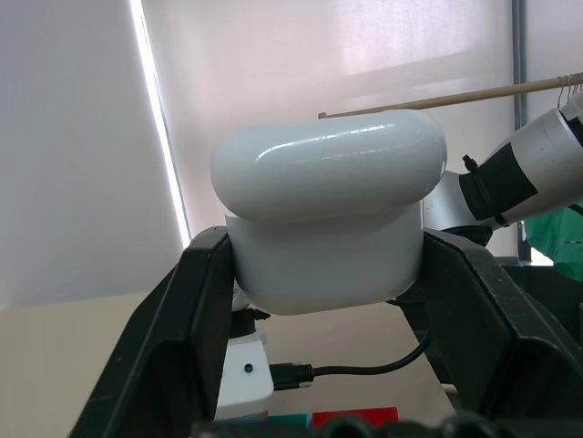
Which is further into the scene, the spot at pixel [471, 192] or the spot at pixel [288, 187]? spot at pixel [471, 192]
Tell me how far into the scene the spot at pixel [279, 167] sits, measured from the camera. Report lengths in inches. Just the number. 2.8
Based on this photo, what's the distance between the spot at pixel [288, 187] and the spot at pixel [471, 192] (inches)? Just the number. 10.3
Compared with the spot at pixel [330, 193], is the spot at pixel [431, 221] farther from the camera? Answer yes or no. Yes.
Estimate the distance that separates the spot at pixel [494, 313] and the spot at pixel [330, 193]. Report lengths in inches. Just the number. 1.5
